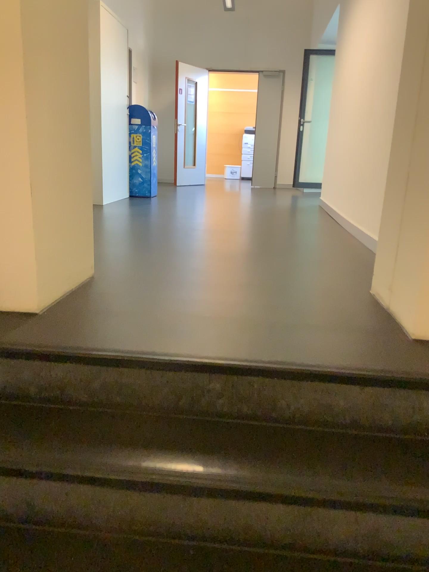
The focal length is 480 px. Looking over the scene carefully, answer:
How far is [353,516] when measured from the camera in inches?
41.0

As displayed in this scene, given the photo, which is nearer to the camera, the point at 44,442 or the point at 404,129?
the point at 44,442

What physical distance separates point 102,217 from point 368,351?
2.91 m

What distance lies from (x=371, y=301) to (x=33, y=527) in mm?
1386

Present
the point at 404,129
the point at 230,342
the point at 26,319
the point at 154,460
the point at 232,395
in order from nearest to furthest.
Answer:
the point at 154,460 → the point at 232,395 → the point at 230,342 → the point at 26,319 → the point at 404,129

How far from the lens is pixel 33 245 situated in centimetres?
158

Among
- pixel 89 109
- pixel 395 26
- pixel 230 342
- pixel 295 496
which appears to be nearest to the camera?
pixel 295 496

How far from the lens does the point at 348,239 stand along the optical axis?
11.1 feet

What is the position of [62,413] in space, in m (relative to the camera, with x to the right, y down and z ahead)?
(-0.41, 0.37, 1.30)

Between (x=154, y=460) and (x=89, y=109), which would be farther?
(x=89, y=109)

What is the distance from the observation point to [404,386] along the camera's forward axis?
4.16 feet

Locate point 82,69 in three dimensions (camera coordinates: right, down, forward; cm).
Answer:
(-51, -82, 186)

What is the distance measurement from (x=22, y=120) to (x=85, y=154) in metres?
0.52

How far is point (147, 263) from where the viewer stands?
2.38 meters

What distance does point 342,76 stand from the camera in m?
3.88

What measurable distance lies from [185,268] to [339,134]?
2.27 metres

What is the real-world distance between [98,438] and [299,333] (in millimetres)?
687

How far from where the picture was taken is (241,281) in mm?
2113

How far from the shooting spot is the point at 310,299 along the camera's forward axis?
1888 millimetres

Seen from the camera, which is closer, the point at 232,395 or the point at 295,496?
the point at 295,496

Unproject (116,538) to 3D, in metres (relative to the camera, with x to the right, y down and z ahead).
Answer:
(-0.23, 0.60, 1.11)

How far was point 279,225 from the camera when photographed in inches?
150

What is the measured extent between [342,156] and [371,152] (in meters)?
0.45
